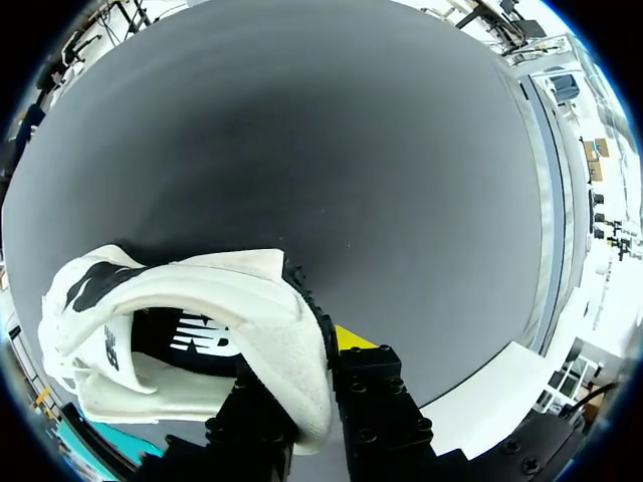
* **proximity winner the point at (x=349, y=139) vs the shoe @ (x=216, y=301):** the shoe @ (x=216, y=301)
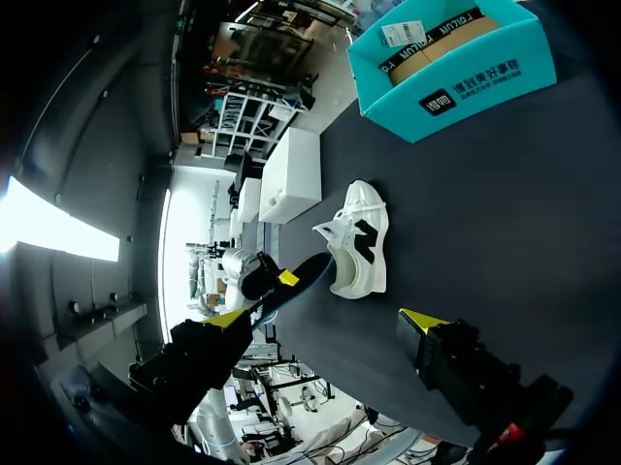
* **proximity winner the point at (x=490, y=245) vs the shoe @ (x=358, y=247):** the point at (x=490, y=245)
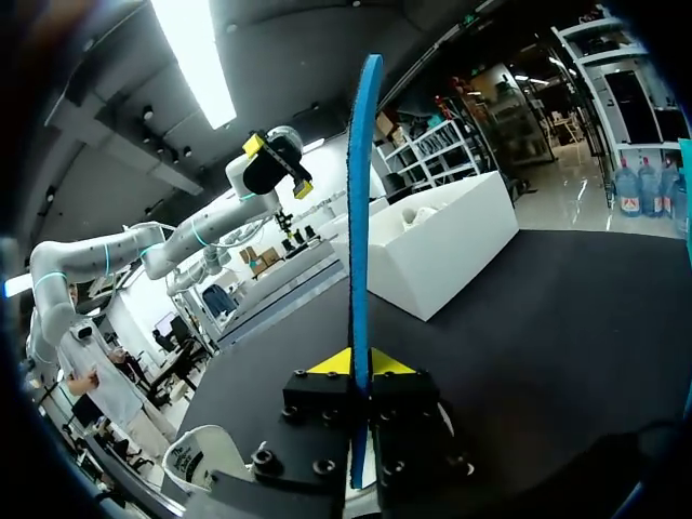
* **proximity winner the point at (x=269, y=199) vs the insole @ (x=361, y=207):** the insole @ (x=361, y=207)
